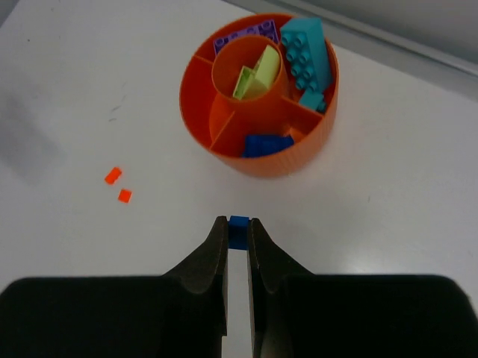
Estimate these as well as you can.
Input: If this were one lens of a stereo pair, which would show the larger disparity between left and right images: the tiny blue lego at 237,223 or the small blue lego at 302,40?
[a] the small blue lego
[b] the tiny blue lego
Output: b
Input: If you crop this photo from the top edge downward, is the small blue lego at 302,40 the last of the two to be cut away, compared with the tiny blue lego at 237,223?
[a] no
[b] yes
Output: a
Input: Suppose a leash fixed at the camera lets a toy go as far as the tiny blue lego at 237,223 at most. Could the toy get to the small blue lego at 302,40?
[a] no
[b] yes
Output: a
